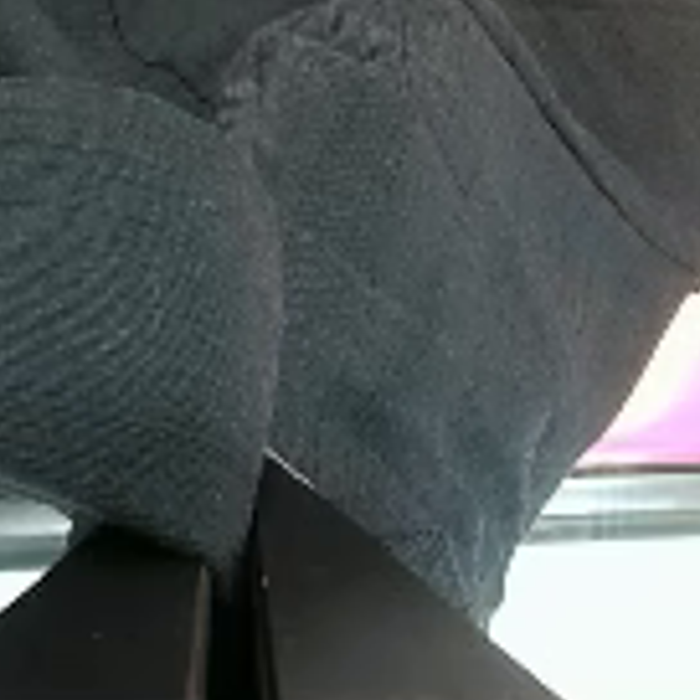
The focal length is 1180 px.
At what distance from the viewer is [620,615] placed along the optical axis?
0.42 m

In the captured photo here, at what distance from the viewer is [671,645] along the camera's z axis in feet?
1.41

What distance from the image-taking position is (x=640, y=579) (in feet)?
1.39

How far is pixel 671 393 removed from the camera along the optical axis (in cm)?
40.5

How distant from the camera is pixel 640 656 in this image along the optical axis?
1.409 feet

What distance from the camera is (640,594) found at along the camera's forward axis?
1.391ft

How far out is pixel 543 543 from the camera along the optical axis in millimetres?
416

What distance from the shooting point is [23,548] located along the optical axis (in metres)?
0.40

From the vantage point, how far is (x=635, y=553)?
420 millimetres
